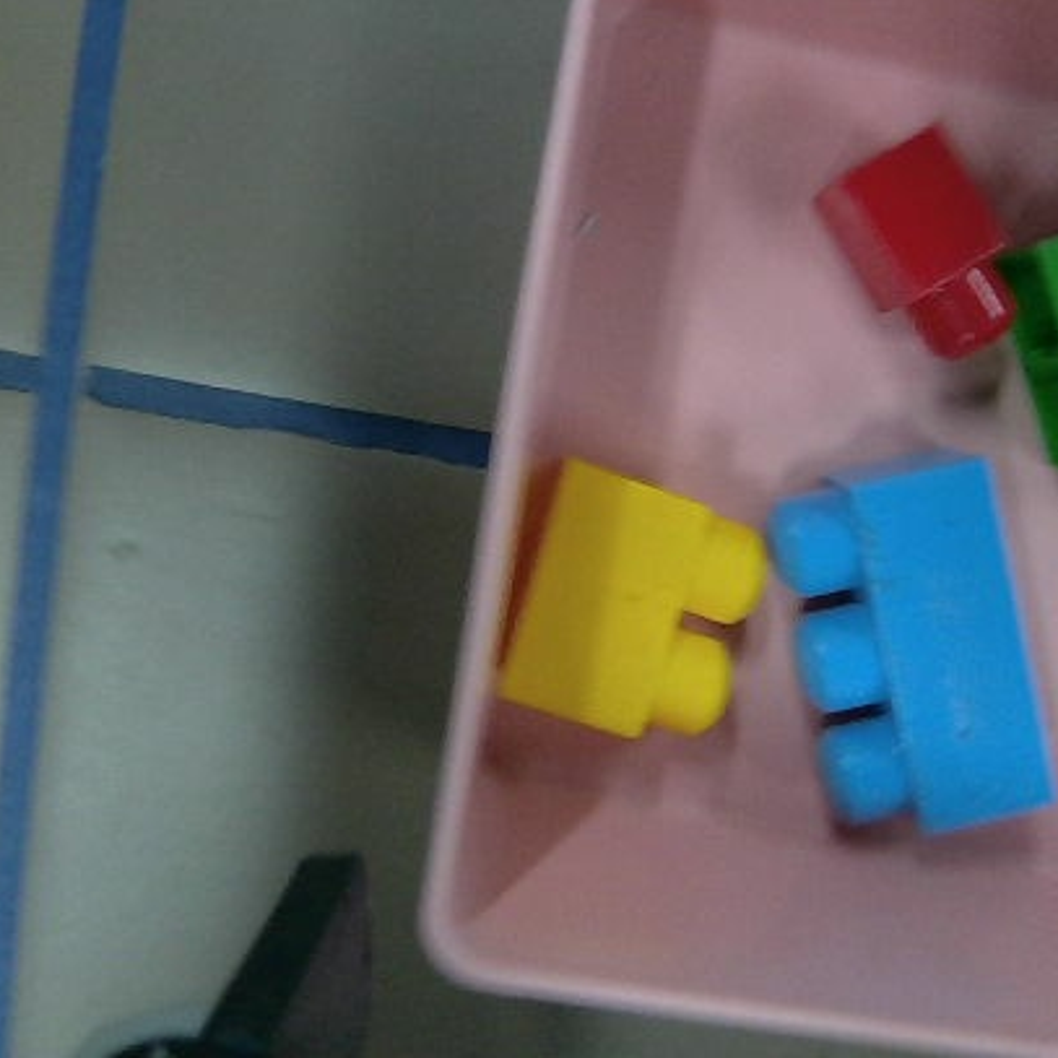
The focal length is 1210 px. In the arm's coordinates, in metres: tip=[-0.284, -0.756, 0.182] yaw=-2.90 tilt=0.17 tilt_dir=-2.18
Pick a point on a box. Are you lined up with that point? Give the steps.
Box: pixel (591, 279)
Where the gripper would land: (631, 663)
Error right in the picture ≈ -0.006 m
Error up in the picture ≈ 0.101 m
Picture right, in the arm's axes = (cos(yaw), sin(yaw)) = (cos(-2.90), sin(-2.90)) = (-0.971, -0.239)
Picture up, in the arm's axes = (-sin(yaw), cos(yaw)) = (0.239, -0.971)
Move = error right × picture right + error up × picture up = -0.006 × (-0.971, -0.239) + 0.101 × (0.239, -0.971) = (0.030, -0.097) m
Goal = tip + move = (-0.284, -0.756) + (0.030, -0.097) = (-0.254, -0.853) m
Distance to move = √(0.030² + (-0.097)²) = 0.102 m
Lined up (within 0.02 m)? 0.102 ≥ 0.02, so no
